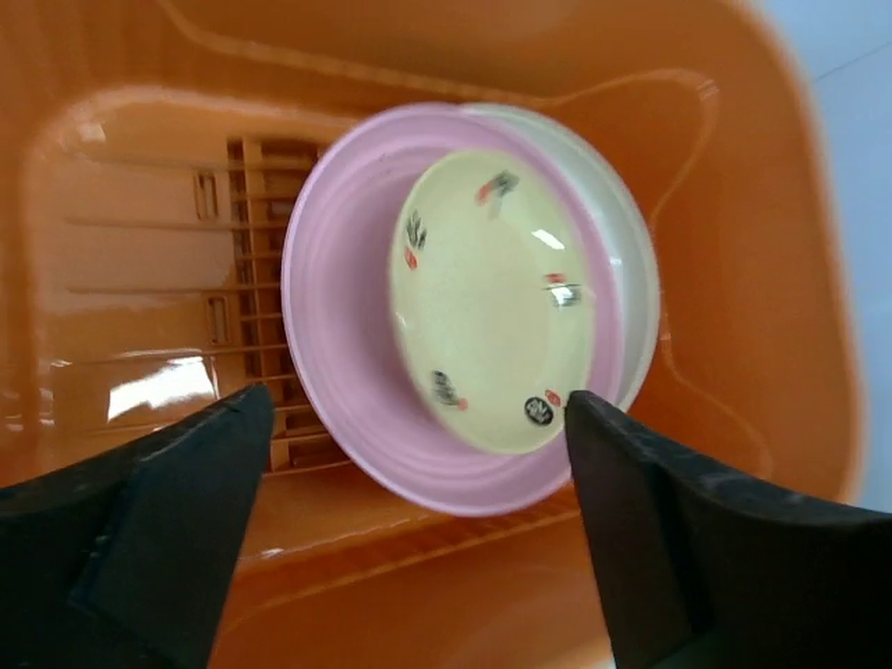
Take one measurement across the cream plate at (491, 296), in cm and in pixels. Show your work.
True size ≈ 15.3 cm
Opposite edges: (462, 152), (522, 452)
Apparent size = sqrt((522 - 462)^2 + (452 - 152)^2) = 306 px
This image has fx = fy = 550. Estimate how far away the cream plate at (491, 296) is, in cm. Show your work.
Depth = focal length * true size / apparent size = 550 * 15.3 / 306 = 27.5 cm
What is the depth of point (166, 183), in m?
0.265
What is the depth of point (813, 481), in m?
0.279
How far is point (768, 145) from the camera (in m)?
0.299
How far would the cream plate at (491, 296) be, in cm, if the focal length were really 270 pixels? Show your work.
Depth = focal length * true size / apparent size = 270 * 15.3 / 306 = 13.5 cm
